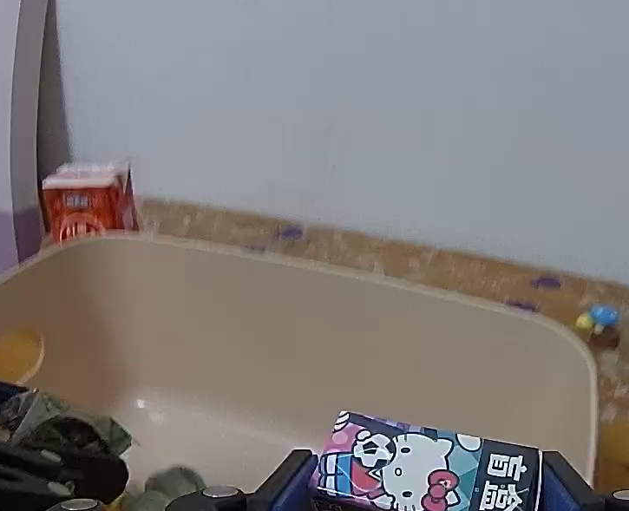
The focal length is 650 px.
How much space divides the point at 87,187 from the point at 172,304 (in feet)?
0.373

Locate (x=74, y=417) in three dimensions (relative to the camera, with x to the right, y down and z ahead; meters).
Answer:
(-0.092, 0.058, 0.227)

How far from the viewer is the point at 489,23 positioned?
491mm

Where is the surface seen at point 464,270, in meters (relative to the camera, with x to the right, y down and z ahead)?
(0.130, 0.012, 0.554)

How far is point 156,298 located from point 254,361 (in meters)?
0.069

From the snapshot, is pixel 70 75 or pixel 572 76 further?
pixel 70 75

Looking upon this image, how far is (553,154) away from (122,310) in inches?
14.13

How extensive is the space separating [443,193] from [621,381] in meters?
0.238

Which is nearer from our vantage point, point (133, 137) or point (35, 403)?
point (35, 403)

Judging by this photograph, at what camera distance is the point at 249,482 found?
34.1cm

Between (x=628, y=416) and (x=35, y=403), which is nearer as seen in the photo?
(x=35, y=403)

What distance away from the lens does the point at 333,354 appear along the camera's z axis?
0.328 metres

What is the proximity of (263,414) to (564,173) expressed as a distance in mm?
322

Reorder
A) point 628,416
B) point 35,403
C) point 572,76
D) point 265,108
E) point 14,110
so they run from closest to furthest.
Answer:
point 35,403
point 628,416
point 572,76
point 265,108
point 14,110

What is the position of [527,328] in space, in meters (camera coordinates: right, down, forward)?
(0.093, 0.031, 0.270)

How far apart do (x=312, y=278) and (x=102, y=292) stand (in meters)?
0.138

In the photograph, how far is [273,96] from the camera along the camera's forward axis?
0.610 metres

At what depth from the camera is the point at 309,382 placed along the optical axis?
1.123 feet

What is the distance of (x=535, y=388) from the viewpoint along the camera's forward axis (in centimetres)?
27.3

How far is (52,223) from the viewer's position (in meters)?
0.432

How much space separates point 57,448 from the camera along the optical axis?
209 mm

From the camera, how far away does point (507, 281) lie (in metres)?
0.534

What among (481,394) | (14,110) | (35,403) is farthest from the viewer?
(14,110)
